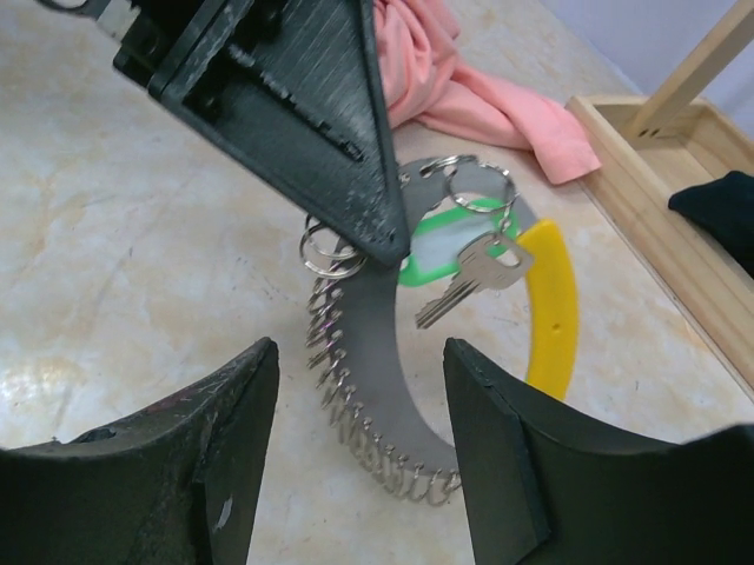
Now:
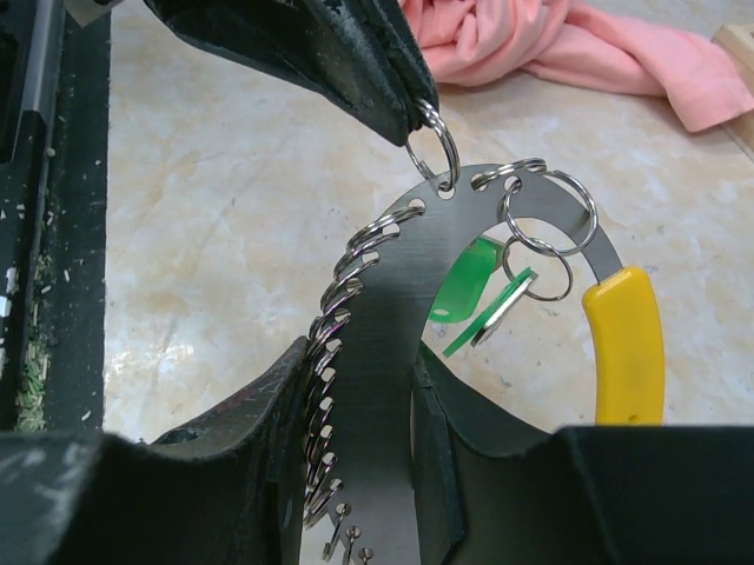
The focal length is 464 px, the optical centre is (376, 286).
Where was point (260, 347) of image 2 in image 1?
hidden
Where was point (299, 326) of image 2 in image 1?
hidden
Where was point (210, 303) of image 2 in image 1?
[110, 366]
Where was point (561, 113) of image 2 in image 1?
hidden
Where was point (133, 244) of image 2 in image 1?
[11, 302]
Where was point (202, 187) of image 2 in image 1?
[93, 235]
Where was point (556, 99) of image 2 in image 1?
[444, 148]
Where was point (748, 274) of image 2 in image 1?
[601, 309]
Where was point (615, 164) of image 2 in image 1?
hidden
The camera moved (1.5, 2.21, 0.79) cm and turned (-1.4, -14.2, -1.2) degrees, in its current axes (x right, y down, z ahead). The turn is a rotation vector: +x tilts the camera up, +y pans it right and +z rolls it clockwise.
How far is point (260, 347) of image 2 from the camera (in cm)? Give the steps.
In image 1: hidden, so can't triangulate
Depth ≈ 22.7 cm
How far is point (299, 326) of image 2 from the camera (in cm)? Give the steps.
In image 1: hidden, so can't triangulate
Depth ≈ 23.5 cm
